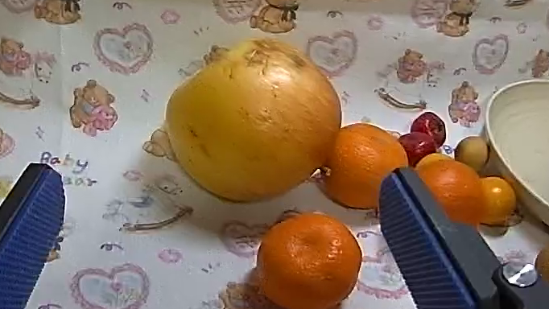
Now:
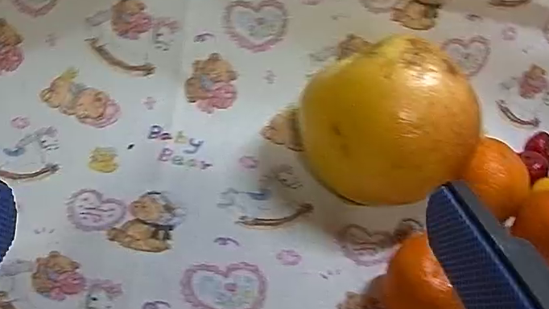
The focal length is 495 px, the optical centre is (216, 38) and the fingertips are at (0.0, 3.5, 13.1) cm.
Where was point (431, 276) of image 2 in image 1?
[298, 257]
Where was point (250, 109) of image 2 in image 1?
[131, 127]
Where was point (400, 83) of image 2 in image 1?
[244, 81]
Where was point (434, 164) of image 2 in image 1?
[289, 152]
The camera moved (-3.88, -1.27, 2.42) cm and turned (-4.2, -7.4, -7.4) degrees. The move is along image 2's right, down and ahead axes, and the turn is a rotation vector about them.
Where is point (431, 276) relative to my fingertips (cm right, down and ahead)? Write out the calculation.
In image 1: (298, 257)
Lens distortion: too large to triangulate
Depth ≈ 16.5 cm
Right of the camera ≈ 8.5 cm
Down from the camera ≈ 9.3 cm
From the fingertips = (right, down, depth) − fingertips = (8.5, 9.3, 16.5) − (0.0, 3.5, 13.1) = (8.5, 5.8, 3.4) cm
If I closed now, would that point be between the fingertips? no
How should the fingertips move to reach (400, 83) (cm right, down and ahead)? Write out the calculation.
In image 1: (244, 81)
Lens distortion: too large to triangulate
Depth ≈ 20.4 cm
Right of the camera ≈ 8.0 cm
Down from the camera ≈ 1.9 cm
From the fingertips = (right, down, depth) − fingertips = (8.0, 1.9, 20.4) − (0.0, 3.5, 13.1) = (8.0, -1.6, 7.3) cm
If I closed now, would that point be between the fingertips? no
